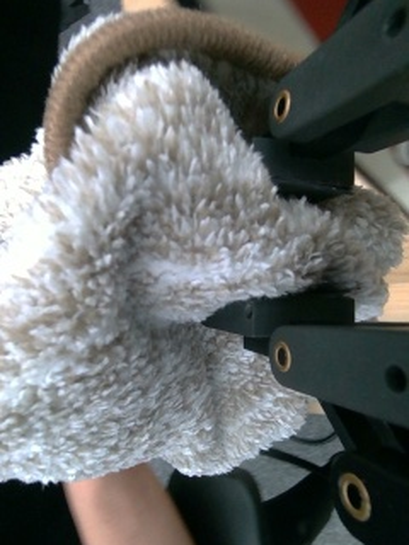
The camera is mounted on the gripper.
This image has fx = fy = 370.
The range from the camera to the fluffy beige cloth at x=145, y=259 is 2.9in.
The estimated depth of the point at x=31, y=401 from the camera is 2.8in.
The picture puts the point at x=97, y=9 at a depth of 49.2in.
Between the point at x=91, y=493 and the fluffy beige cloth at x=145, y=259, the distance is 8.8in.
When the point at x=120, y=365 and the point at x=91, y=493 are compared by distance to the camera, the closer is the point at x=120, y=365.
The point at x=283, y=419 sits 4.6in from the camera.
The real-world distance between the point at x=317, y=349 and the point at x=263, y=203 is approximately 1.2in.
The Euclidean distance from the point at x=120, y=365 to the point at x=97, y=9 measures 59.6in.
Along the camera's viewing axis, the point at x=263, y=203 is 2.9in out.
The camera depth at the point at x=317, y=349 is 2.4in.
